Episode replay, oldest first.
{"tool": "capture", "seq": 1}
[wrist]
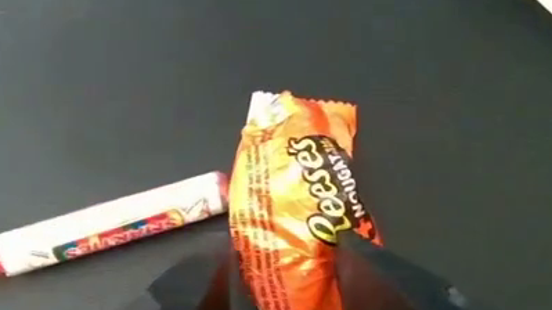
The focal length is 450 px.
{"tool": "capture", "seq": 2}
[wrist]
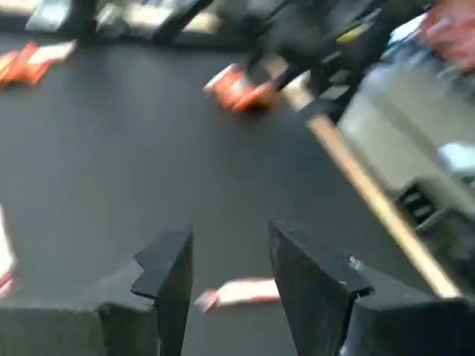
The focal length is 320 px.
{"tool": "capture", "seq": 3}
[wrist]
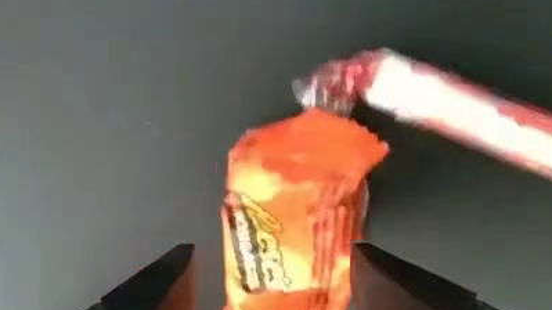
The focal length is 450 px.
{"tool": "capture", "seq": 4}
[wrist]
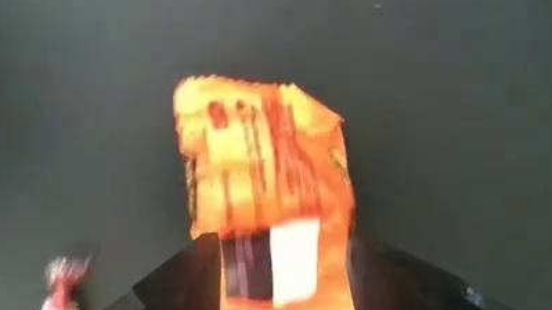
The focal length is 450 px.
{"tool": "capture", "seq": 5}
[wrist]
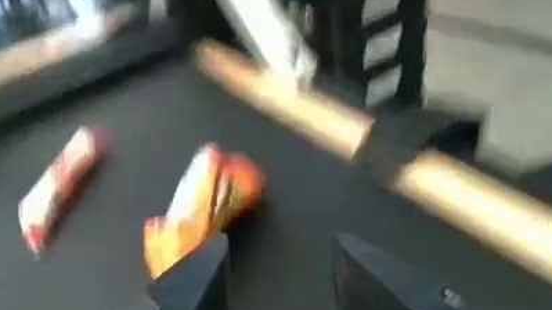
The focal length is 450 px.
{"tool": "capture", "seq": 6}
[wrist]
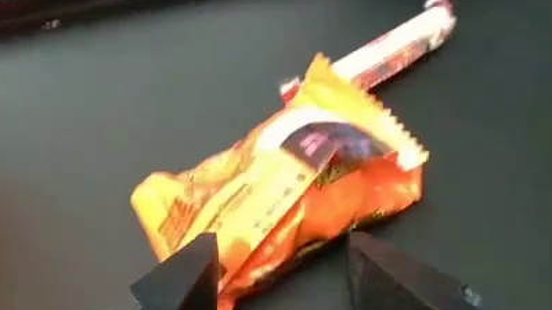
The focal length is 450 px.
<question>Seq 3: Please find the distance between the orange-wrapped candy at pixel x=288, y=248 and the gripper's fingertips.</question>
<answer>0.4 cm.</answer>
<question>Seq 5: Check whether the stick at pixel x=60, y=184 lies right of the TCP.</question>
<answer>No.</answer>
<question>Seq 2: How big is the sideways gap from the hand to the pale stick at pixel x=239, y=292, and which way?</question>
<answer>2.0 cm right.</answer>
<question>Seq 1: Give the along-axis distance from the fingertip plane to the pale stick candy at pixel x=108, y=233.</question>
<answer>1.7 cm.</answer>
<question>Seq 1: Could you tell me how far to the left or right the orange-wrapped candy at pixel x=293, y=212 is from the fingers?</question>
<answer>0.2 cm right.</answer>
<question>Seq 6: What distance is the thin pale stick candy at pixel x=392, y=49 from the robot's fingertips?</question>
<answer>9.4 cm.</answer>
